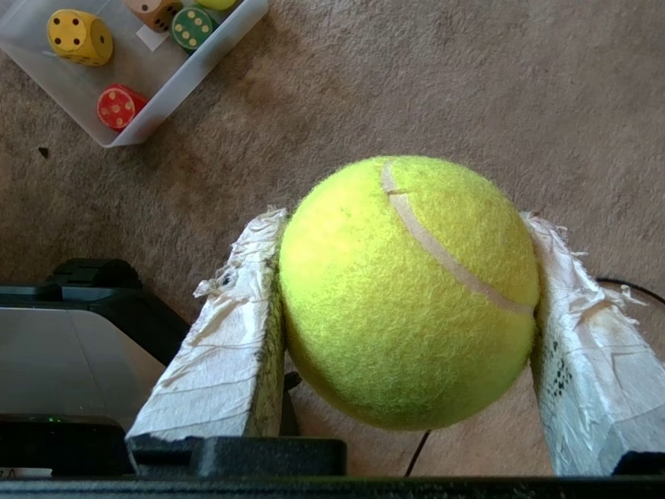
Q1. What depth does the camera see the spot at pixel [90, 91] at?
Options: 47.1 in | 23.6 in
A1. 23.6 in

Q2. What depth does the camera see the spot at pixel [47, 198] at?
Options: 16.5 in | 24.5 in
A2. 24.5 in

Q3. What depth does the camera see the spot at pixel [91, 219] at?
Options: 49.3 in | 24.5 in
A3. 24.5 in

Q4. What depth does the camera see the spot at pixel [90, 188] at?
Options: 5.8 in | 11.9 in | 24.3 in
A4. 24.3 in

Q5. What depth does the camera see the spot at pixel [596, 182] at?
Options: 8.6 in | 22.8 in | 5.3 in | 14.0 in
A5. 22.8 in

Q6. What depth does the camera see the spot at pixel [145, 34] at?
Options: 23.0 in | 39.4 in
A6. 23.0 in

